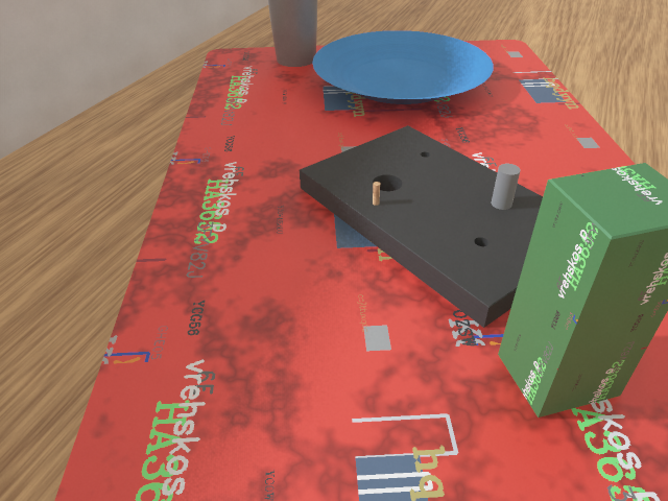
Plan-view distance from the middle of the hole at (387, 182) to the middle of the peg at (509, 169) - 8.4 cm
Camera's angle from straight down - 50 degrees
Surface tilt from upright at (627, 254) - 0 degrees
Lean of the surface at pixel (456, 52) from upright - 62 degrees
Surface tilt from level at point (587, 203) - 0 degrees
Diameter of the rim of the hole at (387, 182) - 2.3 cm
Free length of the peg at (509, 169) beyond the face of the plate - 2.9 cm
